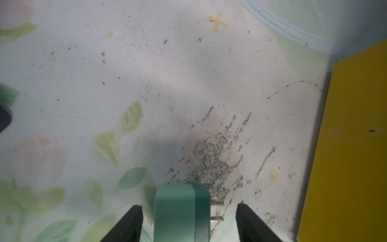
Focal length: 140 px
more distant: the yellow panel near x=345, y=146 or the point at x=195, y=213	the yellow panel near x=345, y=146
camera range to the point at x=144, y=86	13.2 centimeters
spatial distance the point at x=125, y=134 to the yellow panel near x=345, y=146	20.9 centimeters
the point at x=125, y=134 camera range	12.6 centimeters
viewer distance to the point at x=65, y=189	11.5 centimeters
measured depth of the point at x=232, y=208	13.9 centimeters
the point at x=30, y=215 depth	10.9 centimeters
